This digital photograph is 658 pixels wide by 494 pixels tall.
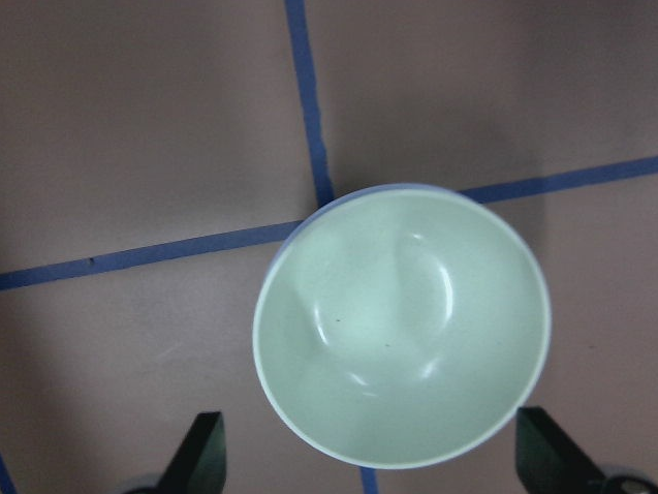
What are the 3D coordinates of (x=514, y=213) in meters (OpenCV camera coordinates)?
(0.111, -0.020, 0.287)

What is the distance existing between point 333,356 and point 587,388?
178mm

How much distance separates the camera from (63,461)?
32.4 cm

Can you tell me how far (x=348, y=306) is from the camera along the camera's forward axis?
28.4cm

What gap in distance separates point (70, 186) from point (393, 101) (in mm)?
188

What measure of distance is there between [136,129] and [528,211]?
0.230 meters

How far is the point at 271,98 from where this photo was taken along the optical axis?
0.264 meters

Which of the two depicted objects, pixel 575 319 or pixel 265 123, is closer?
pixel 265 123

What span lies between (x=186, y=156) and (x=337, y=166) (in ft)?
0.279

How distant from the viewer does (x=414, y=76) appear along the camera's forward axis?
0.863 feet

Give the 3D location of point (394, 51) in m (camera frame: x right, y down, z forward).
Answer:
(0.035, -0.106, 0.259)

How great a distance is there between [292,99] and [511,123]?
124 mm

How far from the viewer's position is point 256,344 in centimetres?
22.3

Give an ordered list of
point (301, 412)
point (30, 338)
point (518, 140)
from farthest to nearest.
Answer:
point (30, 338), point (518, 140), point (301, 412)

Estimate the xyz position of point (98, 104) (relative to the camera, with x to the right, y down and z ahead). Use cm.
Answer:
(-12.5, -7.7, 26.2)

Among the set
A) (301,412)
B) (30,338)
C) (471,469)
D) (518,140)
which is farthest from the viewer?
(471,469)

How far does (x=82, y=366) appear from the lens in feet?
1.000

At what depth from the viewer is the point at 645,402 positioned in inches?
12.89

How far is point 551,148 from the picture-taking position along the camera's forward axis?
0.907 ft

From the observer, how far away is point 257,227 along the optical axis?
284mm

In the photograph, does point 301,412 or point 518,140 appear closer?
point 301,412

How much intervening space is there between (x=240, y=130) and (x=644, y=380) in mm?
310

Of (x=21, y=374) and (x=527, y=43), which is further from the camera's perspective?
(x=21, y=374)
